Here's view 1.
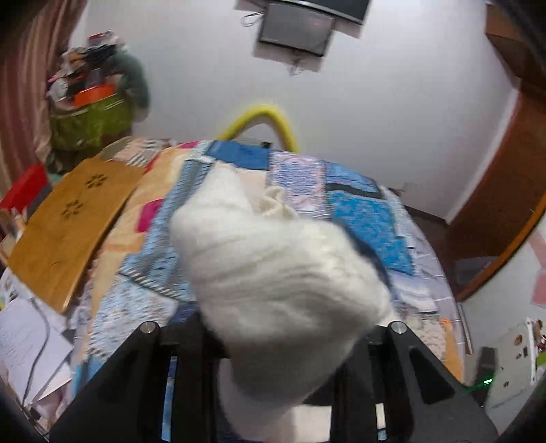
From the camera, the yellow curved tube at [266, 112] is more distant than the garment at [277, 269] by 1153 millimetres.
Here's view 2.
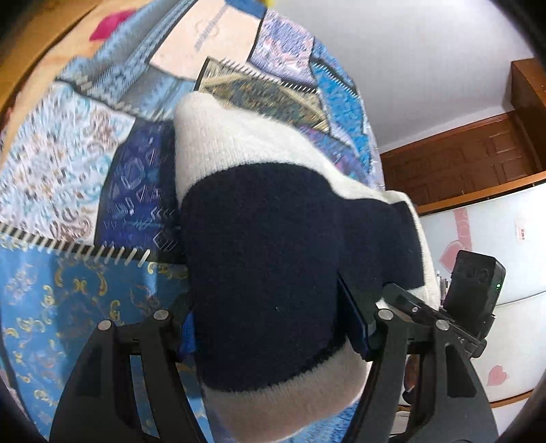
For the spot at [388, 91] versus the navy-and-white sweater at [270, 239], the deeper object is the spot at [388, 91].
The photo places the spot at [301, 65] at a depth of 421 millimetres.
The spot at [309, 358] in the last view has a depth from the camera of 73 millimetres.
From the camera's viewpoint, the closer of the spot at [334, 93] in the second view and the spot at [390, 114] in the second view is the spot at [334, 93] in the second view.
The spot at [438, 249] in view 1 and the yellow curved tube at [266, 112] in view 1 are 1862 millimetres apart.
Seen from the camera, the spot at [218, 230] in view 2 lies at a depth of 88 millimetres.
